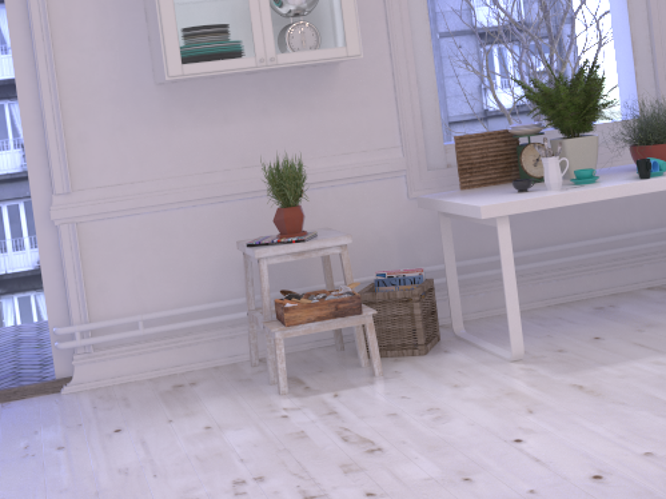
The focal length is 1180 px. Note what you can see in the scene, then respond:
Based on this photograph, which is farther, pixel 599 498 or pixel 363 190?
pixel 363 190

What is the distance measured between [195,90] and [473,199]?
132cm

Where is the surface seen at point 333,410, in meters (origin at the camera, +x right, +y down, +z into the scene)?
(0.00, 0.56, 4.21)

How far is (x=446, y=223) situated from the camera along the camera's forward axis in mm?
5096

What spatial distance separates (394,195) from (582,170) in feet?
3.12

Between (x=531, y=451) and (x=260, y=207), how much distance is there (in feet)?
6.90

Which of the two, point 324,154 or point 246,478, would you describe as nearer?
point 246,478

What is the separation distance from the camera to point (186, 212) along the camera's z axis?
5.14 metres

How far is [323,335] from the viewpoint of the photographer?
531cm

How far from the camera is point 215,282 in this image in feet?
17.1

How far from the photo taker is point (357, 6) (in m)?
4.85

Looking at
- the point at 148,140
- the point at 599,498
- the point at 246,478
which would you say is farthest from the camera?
the point at 148,140

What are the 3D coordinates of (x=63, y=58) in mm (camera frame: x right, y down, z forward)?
(-1130, -803, 4942)

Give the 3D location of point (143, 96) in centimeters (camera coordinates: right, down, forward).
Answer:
(-81, -65, 504)

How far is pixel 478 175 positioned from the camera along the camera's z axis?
5139 mm

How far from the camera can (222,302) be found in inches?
203

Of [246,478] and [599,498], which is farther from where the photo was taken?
[246,478]

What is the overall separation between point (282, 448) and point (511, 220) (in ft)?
6.94

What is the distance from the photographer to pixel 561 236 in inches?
220

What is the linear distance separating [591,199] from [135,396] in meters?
1.96

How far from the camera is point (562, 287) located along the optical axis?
18.4ft

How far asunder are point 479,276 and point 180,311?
1.37m

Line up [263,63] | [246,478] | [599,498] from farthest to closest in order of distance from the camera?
[263,63] → [246,478] → [599,498]
